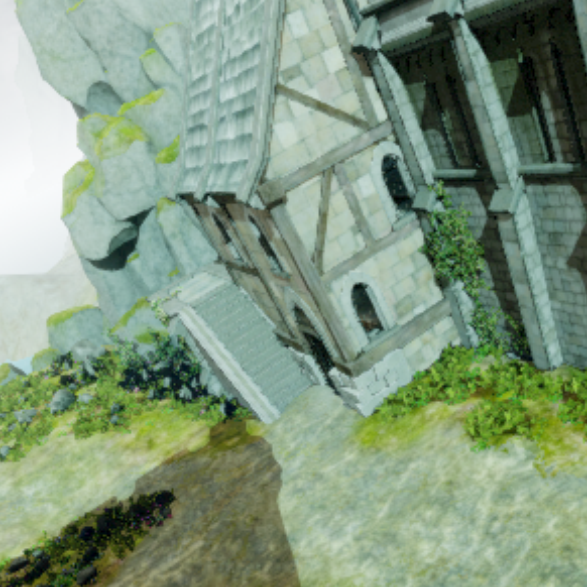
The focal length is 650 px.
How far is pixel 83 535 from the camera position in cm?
2147

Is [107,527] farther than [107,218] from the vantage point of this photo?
No

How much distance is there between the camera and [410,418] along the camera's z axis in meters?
18.6

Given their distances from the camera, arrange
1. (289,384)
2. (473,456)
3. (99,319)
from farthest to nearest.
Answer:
(99,319) → (289,384) → (473,456)

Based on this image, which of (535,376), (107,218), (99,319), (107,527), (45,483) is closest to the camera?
(535,376)

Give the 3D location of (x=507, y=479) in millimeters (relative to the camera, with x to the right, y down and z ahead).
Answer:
(4993, 4330, 14045)

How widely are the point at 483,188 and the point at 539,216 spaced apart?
83.5 inches

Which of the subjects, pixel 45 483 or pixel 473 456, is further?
pixel 45 483

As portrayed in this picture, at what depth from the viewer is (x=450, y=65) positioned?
1646 cm

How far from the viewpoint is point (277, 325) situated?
2527 cm

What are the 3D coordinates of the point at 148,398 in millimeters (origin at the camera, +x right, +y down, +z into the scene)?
(-6215, 4834, 29585)

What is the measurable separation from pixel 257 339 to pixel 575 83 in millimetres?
15346

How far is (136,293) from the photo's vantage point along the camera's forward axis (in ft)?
115

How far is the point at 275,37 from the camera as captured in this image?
1780 centimetres

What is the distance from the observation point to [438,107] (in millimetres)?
17701

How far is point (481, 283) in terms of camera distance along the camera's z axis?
19.3 m

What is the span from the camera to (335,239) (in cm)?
1923

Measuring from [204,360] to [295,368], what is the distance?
14.2ft

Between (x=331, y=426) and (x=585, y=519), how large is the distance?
33.2 feet

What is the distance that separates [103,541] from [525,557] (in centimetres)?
1407

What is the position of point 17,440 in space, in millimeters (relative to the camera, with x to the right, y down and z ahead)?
(-11843, 6706, 29993)

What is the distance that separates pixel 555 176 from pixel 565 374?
537 centimetres

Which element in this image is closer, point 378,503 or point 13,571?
point 378,503
